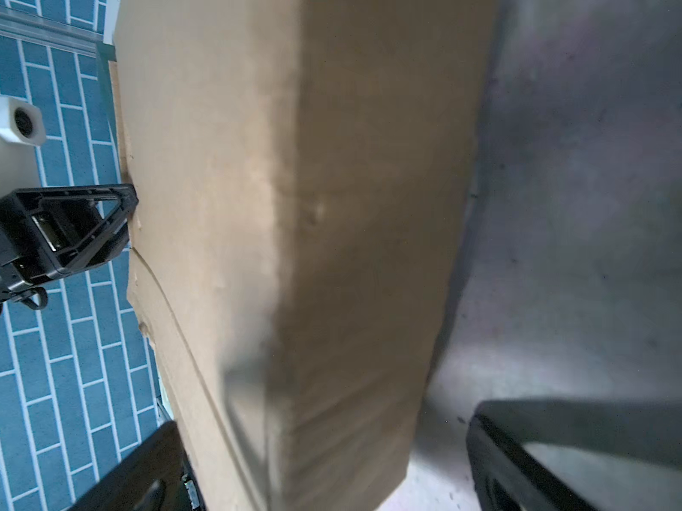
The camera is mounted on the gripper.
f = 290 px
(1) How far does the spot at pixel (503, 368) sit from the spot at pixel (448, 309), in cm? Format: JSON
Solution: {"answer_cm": 2.2}
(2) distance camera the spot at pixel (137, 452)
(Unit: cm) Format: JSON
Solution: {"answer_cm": 7.2}
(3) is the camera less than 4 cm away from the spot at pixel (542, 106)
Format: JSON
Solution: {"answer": false}
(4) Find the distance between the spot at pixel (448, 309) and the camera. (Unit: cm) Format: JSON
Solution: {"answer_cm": 10.1}
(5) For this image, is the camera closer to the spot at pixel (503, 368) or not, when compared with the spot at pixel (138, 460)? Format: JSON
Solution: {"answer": false}
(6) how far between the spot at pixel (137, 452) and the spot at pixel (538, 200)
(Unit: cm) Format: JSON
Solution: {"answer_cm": 12.3}
